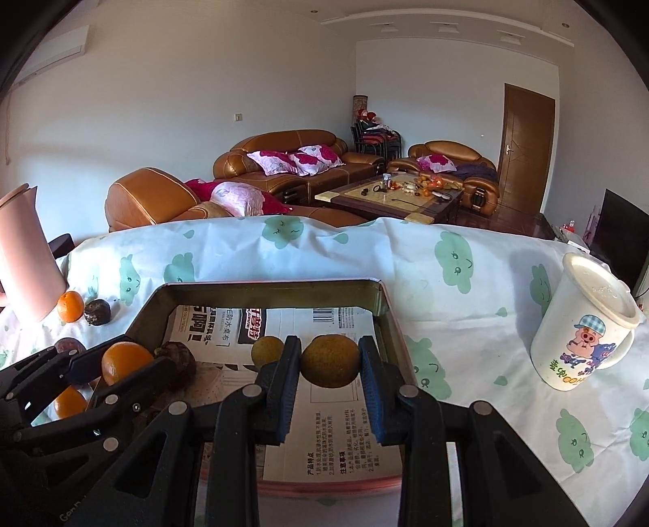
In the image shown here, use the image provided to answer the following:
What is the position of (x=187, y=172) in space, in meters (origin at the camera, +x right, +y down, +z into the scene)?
(-1.404, -1.073, 2.046)

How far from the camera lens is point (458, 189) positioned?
1.956 m

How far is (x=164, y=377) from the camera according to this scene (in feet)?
0.344

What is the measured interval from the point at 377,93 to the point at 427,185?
9.816ft

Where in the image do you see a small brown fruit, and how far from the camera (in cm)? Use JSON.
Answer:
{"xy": [267, 351], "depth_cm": 16.8}

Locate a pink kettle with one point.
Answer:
[26, 251]

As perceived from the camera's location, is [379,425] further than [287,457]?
No

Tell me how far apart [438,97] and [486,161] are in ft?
4.359

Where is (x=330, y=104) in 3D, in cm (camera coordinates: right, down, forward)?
(4.4, -277.1, 325.8)

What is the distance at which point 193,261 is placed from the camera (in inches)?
9.35

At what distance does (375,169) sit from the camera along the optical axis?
3.136 m

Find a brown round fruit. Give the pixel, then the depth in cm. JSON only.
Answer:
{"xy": [331, 361], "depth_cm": 10.4}

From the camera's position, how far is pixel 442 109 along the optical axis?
3004 millimetres

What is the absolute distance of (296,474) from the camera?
11.2 cm

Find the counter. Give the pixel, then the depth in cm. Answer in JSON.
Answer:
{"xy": [467, 324], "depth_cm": 21.1}

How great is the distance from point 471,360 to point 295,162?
2563mm

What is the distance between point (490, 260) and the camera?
22.0cm

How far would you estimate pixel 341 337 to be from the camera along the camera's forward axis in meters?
0.114

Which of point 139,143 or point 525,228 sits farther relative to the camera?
point 525,228

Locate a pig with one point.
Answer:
(584, 324)

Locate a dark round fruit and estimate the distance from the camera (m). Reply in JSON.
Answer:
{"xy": [179, 359], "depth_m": 0.156}

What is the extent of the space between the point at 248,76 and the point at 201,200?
2.101 metres

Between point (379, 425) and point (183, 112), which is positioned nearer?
point (379, 425)
